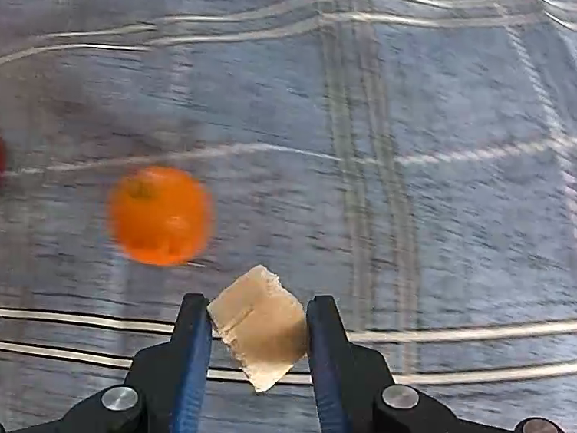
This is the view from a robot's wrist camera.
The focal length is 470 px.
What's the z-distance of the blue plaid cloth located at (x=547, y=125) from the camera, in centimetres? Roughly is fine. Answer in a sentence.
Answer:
Seen from the camera, the blue plaid cloth located at (x=547, y=125) lies at a depth of 16 centimetres.
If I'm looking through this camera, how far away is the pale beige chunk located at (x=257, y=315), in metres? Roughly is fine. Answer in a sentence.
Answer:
The camera sees the pale beige chunk located at (x=257, y=315) at a depth of 0.11 metres.
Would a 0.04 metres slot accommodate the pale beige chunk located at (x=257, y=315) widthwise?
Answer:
yes
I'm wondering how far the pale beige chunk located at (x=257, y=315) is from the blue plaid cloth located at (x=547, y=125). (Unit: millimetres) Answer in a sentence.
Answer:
The Euclidean distance from the blue plaid cloth located at (x=547, y=125) to the pale beige chunk located at (x=257, y=315) measures 138 millimetres.
